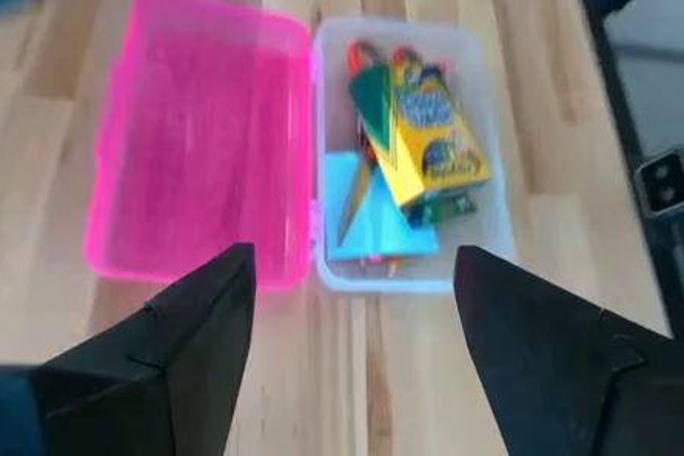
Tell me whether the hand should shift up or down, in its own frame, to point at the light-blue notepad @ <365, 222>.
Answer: down
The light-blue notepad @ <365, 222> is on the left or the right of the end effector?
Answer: right
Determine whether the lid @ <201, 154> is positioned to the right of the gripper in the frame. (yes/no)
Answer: no
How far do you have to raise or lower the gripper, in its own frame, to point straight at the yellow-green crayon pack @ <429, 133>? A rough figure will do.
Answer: down: 3 centimetres
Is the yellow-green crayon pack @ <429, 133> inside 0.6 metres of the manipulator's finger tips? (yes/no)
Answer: yes
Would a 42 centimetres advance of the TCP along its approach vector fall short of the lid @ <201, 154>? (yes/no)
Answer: no
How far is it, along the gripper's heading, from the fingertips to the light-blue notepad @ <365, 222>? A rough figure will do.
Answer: 22 centimetres
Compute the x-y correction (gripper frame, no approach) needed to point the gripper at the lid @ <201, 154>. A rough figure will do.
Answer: left: 10 centimetres, down: 5 centimetres
